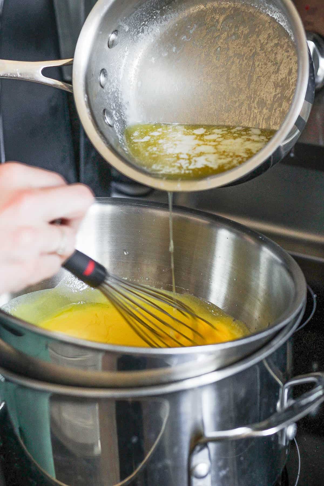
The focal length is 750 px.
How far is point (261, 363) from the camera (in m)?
0.451
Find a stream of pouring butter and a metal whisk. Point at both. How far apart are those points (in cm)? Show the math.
Stream of pouring butter: at (171, 237), depth ≈ 57.3 cm
Metal whisk: at (140, 306), depth ≈ 56.9 cm
Difference across the image ≈ 5.7 cm
Depth difference = 57.3 - 56.9 = 0.4 cm
Distance = sqrt(difference across the image^2 + depth difference^2) = sqrt(5.7^2 + 0.4^2) = 5.7 cm
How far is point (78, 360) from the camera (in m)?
0.434
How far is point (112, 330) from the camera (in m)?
0.588
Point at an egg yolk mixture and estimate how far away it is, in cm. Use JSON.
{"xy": [126, 336], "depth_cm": 57.7}
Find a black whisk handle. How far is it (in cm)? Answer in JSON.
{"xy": [86, 269], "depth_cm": 50.8}
